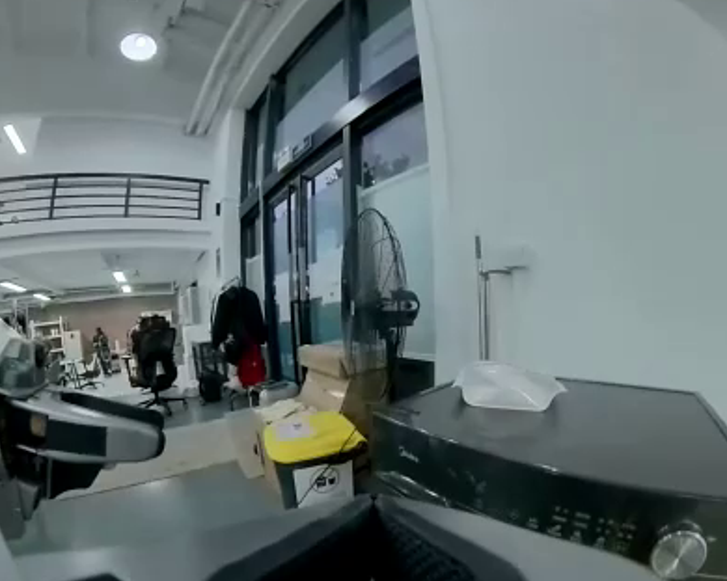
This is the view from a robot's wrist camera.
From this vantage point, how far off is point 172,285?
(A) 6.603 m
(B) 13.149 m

(A)

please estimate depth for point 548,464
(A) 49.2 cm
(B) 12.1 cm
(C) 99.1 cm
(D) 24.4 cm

(D)

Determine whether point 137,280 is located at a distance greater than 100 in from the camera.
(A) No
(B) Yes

(B)

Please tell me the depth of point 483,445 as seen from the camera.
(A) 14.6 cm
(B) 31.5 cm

(B)

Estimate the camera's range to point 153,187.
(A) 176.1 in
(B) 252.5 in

(A)

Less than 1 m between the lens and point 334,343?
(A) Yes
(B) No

(B)

